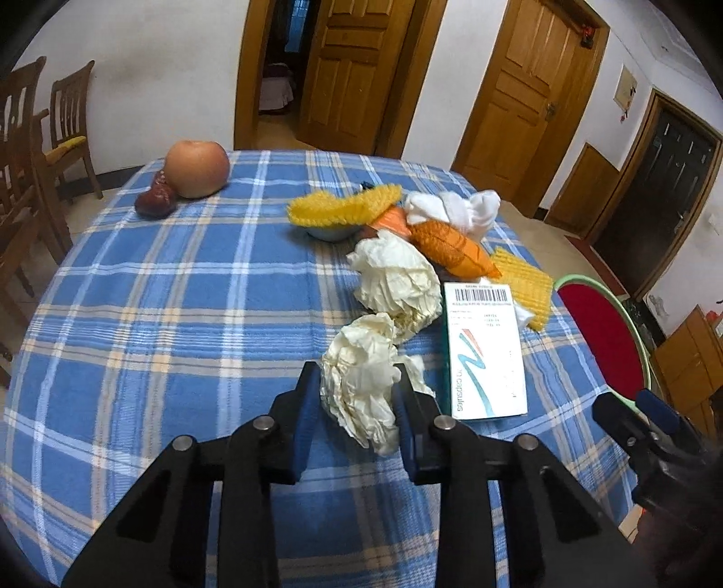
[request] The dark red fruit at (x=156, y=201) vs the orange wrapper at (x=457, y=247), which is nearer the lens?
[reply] the orange wrapper
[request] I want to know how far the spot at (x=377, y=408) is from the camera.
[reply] 101 mm
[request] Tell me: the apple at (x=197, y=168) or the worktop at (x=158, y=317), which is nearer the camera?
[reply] the worktop
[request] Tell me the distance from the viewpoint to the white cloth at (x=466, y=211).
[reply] 200 mm
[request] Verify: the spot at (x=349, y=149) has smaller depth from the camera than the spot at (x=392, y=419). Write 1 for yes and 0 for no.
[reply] 0
